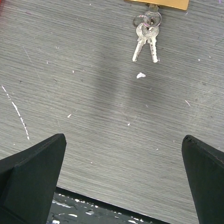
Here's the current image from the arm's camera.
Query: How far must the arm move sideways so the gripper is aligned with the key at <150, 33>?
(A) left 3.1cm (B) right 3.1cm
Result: B
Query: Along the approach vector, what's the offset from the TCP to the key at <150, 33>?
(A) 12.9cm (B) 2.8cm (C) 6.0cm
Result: A
